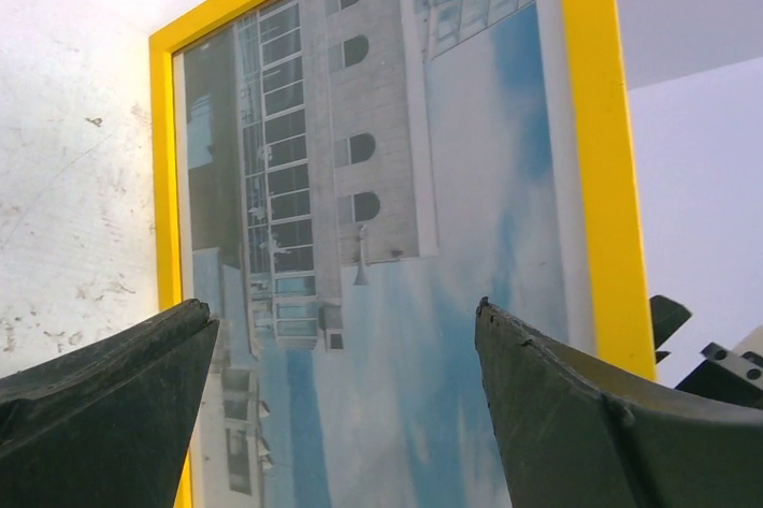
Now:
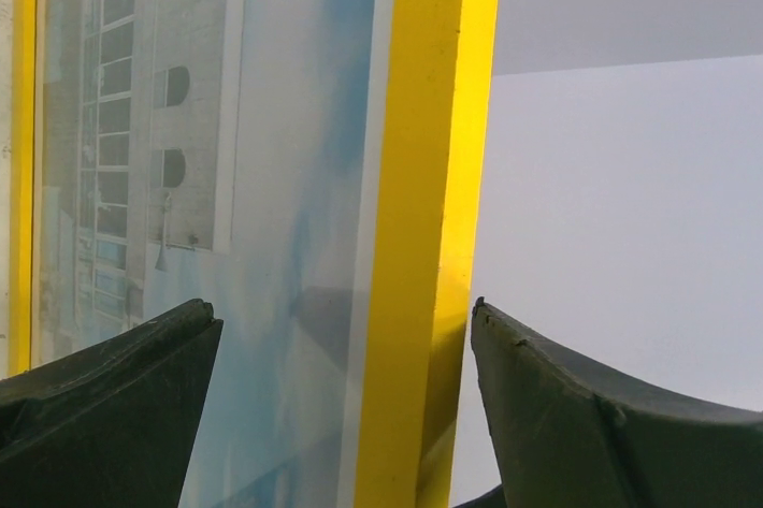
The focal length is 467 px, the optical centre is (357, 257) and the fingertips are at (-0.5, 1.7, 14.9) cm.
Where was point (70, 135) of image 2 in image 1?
[230, 203]
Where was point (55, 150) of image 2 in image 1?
[209, 218]
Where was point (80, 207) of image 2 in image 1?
[249, 258]
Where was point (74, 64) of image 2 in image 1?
[231, 148]
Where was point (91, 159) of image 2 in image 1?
[261, 217]
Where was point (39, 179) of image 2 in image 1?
[188, 246]
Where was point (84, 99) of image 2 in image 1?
[247, 173]
